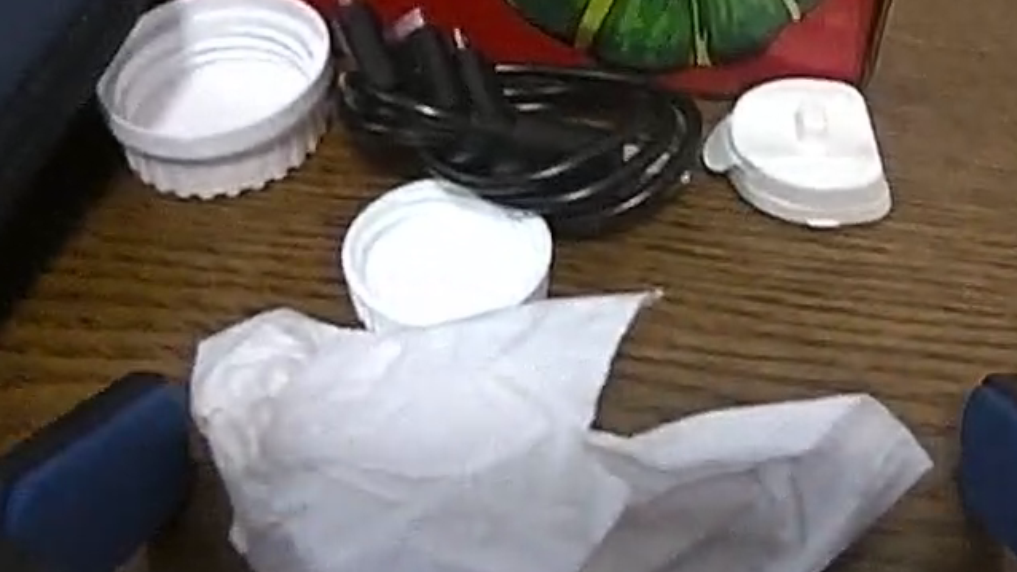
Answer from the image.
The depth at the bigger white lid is 8 inches.
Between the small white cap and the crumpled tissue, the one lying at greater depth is the small white cap.
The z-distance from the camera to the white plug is 7 inches.
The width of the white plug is 1 inch.
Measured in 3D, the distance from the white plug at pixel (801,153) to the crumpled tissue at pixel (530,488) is 4 inches.
